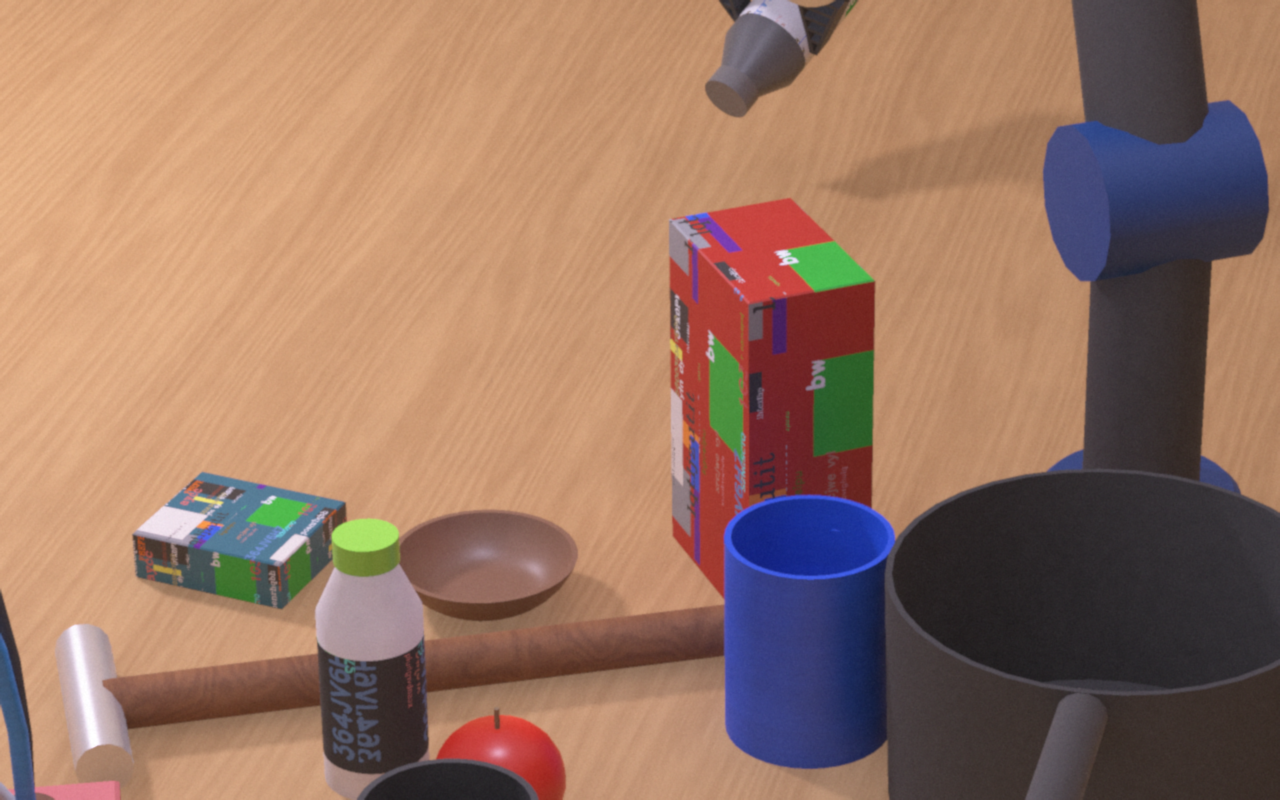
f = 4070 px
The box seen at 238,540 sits 2.0 m from the camera.
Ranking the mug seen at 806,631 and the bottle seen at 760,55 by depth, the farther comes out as the bottle.
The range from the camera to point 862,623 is 1.9 m.
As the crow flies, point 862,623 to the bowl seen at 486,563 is 0.3 m.
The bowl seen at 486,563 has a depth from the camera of 2.0 m.
